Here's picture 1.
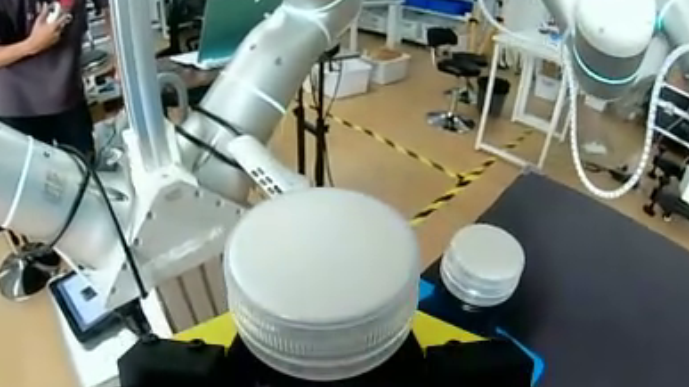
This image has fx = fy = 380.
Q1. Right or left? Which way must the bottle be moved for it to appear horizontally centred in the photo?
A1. left

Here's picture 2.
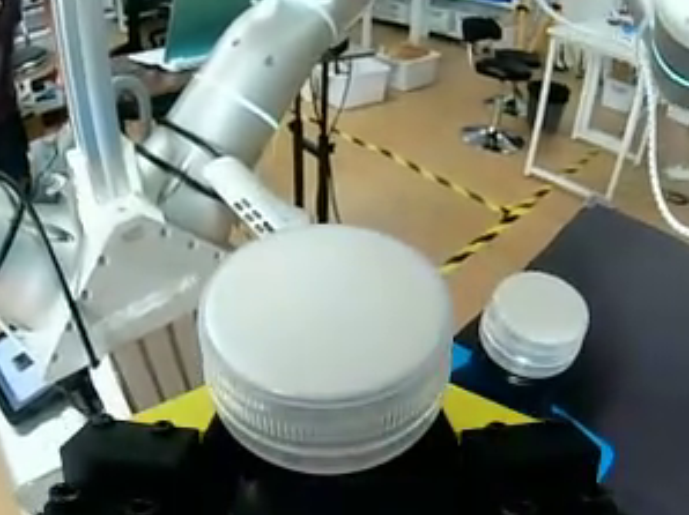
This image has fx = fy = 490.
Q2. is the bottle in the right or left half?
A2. right

